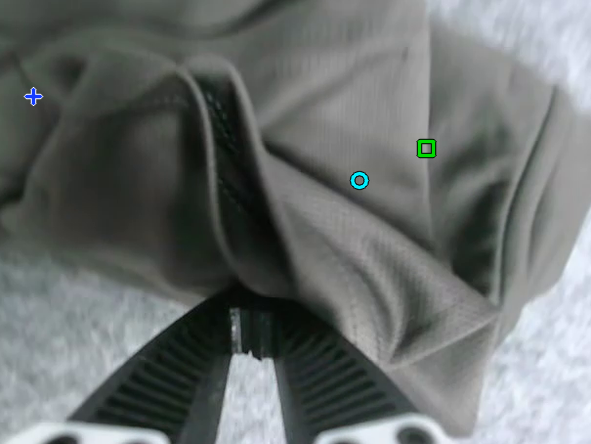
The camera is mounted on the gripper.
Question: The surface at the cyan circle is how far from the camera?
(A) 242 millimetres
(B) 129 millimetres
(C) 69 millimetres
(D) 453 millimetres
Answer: (B) 129 millimetres

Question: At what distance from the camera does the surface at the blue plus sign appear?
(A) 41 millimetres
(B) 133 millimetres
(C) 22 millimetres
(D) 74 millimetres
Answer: (B) 133 millimetres

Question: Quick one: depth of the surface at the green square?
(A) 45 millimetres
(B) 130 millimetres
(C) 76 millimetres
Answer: (B) 130 millimetres

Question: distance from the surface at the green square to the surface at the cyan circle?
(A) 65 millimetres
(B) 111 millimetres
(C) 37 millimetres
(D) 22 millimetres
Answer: (D) 22 millimetres

